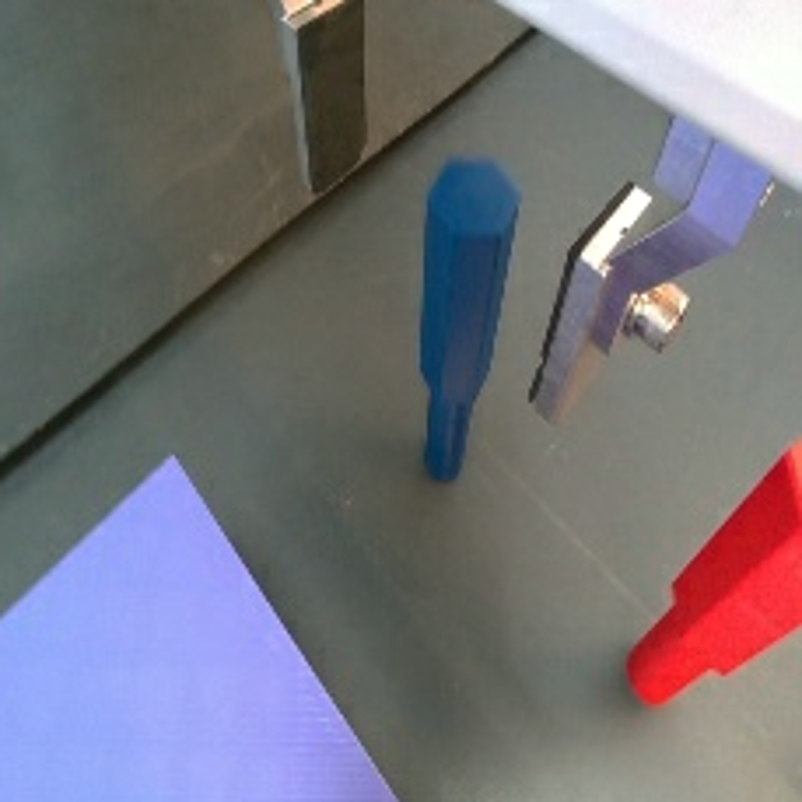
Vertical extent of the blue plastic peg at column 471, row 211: 10.0 cm
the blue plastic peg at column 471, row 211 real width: 1.9 cm
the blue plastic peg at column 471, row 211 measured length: 9.3 cm
